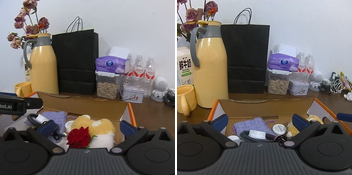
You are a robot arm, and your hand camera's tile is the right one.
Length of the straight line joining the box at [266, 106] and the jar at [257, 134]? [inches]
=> 4.5 in.
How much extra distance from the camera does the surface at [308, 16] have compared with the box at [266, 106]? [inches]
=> 7.1 in.
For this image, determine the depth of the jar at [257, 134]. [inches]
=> 7.7 in.
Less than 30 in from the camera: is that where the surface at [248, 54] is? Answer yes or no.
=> Yes.
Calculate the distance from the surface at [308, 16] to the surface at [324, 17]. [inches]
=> 5.9 in.
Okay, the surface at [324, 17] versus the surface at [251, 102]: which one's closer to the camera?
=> The surface at [251, 102].
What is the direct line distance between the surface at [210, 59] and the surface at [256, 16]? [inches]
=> 14.6 in.
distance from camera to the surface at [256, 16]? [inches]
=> 17.8 in.
